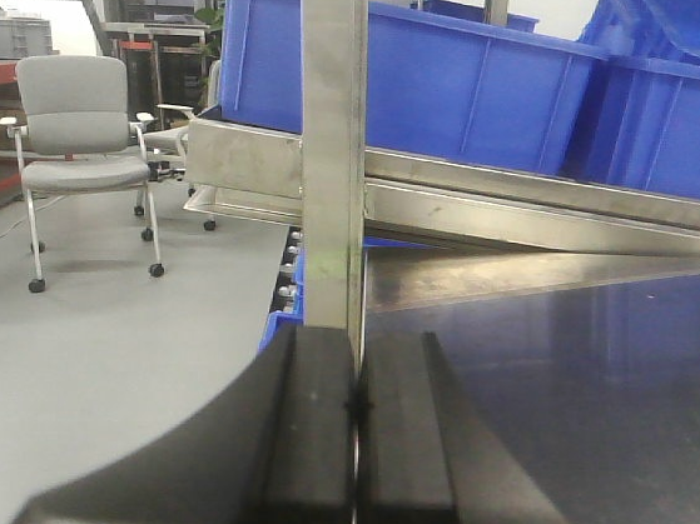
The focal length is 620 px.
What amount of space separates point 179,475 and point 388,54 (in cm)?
71.2

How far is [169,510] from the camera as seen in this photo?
6.2 cm

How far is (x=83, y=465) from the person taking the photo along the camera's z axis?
1.47 meters

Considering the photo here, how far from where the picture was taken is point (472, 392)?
1.302 ft

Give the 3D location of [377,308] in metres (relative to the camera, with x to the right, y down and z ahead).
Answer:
(0.023, 0.039, 0.519)

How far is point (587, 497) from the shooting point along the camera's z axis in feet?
1.05

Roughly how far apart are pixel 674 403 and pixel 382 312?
21.7cm

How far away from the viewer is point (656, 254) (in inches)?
26.69

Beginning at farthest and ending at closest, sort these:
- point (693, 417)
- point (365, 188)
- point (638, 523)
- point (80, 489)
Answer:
point (365, 188), point (693, 417), point (638, 523), point (80, 489)

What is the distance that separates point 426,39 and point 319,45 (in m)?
0.20

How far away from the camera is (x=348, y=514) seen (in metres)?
0.07

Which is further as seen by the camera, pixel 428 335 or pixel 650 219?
pixel 650 219

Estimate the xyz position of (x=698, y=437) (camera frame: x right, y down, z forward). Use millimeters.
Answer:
(197, 99, 362)

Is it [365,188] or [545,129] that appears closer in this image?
[365,188]

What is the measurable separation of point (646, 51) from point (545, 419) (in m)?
0.55

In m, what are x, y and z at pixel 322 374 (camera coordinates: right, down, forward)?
(-0.004, 0.018, 0.099)

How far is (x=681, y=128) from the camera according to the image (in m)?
0.69

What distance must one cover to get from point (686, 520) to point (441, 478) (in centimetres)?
29.0

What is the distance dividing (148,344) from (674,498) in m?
1.70

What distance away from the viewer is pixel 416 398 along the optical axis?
0.302 ft

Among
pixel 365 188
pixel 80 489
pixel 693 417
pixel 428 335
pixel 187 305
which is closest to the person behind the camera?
pixel 80 489

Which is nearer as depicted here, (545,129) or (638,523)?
(638,523)

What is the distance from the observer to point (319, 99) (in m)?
0.59
